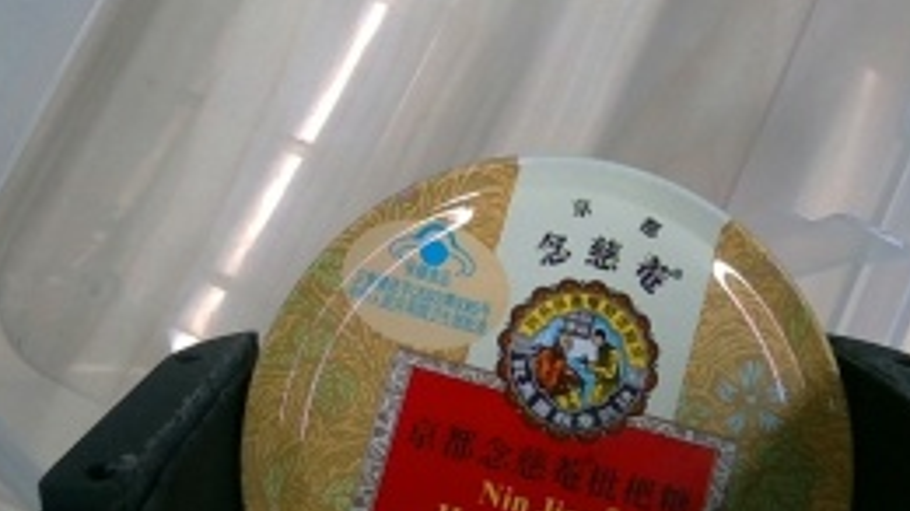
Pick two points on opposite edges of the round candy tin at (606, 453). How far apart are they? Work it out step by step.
Physical size ≈ 6.4 cm
Opposite edges: (246, 453), (848, 453)
Size in the image = 848 - 246 = 602 px
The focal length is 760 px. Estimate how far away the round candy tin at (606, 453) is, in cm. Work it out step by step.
Depth = focal length · physical size / size in the image = 760 · 6.4 / 602 = 8.1 cm
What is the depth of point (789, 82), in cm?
22.4
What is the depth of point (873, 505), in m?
0.09
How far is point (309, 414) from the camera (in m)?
0.08
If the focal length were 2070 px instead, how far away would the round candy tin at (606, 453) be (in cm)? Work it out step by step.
Depth = focal length · physical size / size in the image = 2070 · 6.4 / 602 = 22.0 cm
